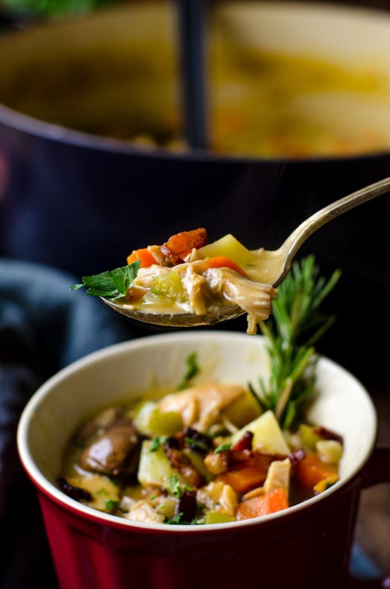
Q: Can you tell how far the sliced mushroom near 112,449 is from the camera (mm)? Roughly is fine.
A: Approx. 394 mm
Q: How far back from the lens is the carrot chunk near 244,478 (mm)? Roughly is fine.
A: Approx. 375 mm
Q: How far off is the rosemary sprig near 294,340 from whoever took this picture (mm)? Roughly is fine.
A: Approx. 425 mm
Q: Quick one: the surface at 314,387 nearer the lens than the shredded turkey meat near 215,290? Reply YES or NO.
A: NO
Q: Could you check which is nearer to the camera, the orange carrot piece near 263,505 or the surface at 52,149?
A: The orange carrot piece near 263,505
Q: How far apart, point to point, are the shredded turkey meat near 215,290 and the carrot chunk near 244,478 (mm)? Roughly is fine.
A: Approx. 65 mm
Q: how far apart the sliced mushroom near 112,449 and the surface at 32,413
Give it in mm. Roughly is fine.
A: Approx. 29 mm
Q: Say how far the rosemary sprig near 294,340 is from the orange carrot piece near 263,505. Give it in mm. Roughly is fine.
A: Approx. 79 mm
